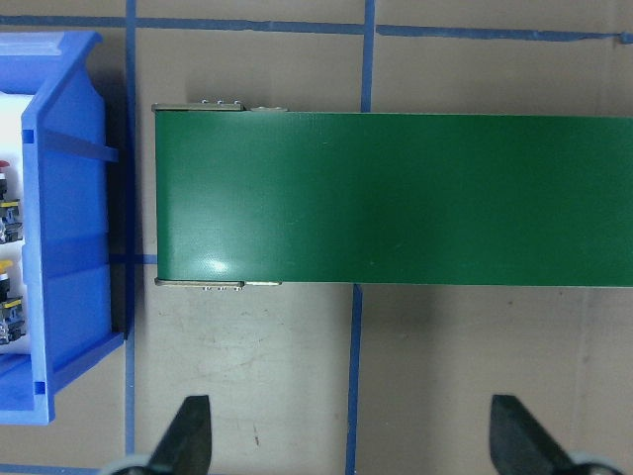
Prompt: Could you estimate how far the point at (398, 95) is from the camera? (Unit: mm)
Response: 443 mm

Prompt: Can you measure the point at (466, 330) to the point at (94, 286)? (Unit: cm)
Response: 36.3 cm

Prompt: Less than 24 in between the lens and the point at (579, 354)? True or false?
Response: True

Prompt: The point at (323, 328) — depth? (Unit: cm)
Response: 46.9 cm

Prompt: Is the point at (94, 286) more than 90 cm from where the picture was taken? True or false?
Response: False

